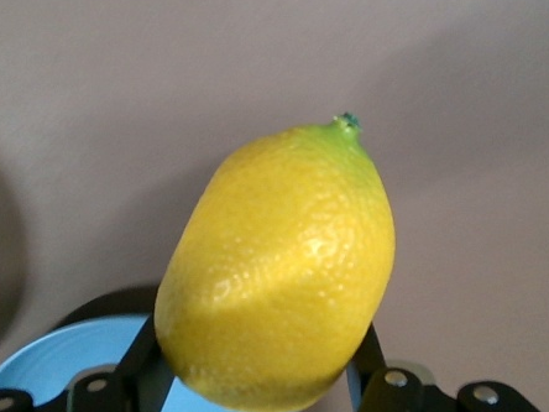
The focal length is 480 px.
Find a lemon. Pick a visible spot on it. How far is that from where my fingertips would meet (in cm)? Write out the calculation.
Where the fingertips would meet: pixel (259, 330), depth: about 16.4 cm
Lemon: pixel (272, 287), depth: about 11.5 cm
Forward = object depth - fingertip depth = 11.5 - 16.4 = -4.9 cm
Right of the fingertips: about 0.6 cm
Down from the fingertips: about -2.8 cm
Total distance = sqrt(forward^2 + right^2 + down^2) = sqrt((-4.9)^2 + 0.6^2 + (-2.8)^2) = 5.7 cm
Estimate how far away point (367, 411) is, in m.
0.098
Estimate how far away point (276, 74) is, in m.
0.259
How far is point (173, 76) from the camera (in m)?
0.257
